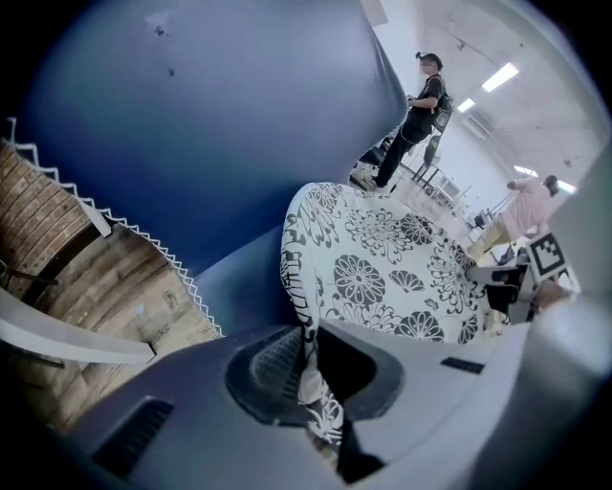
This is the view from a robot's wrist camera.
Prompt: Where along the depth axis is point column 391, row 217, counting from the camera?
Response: It's 10.1 inches away.

